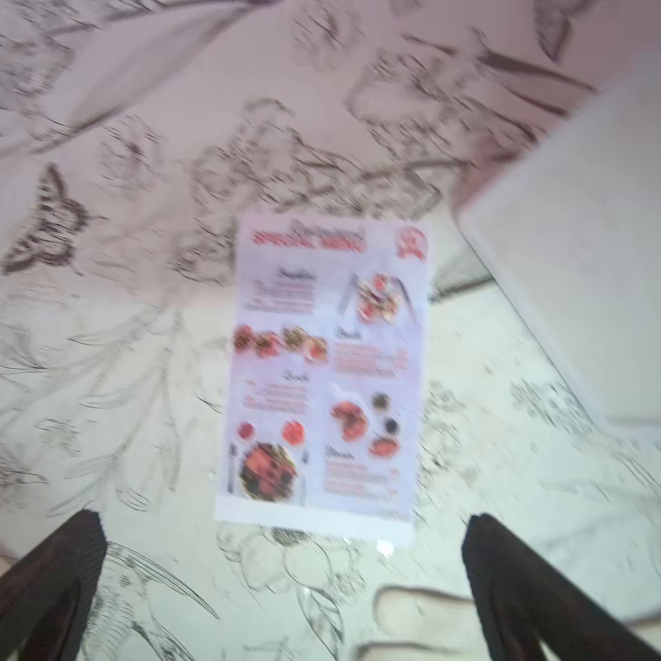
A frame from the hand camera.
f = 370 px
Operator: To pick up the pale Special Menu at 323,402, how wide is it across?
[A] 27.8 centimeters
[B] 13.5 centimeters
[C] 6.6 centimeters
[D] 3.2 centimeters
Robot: B
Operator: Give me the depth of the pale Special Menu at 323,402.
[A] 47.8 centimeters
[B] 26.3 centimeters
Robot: B
